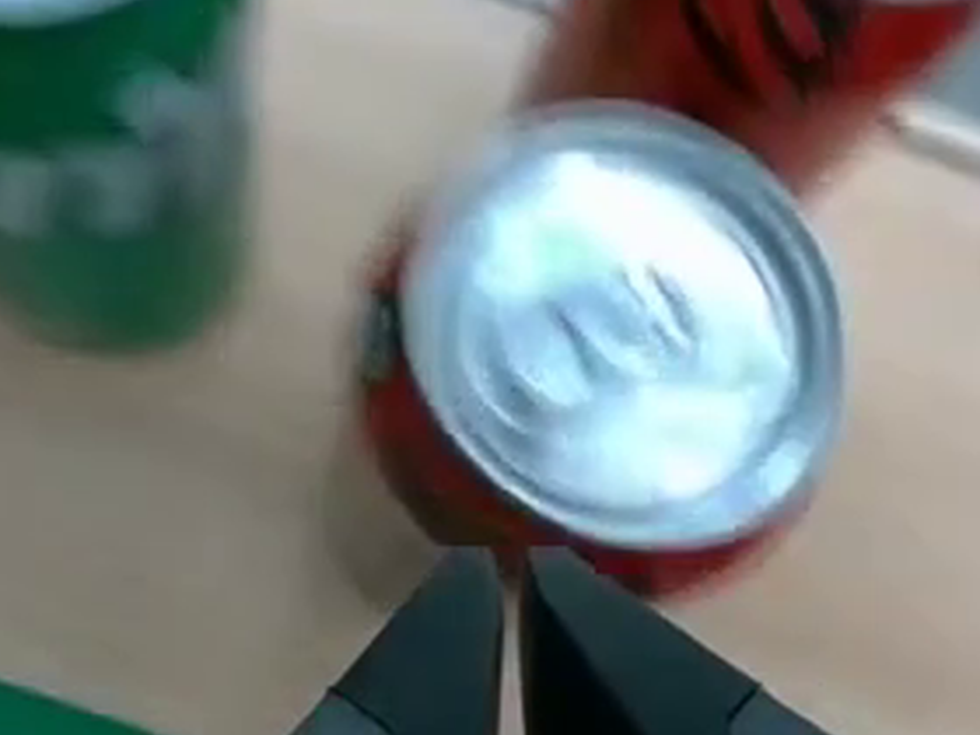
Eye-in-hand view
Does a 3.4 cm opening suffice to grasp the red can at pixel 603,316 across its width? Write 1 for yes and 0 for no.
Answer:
0
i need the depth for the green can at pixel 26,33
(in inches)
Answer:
approximately 5.4 in
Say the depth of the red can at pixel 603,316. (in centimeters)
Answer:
approximately 14.6 cm
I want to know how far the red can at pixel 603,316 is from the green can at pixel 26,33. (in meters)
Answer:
approximately 0.080 m
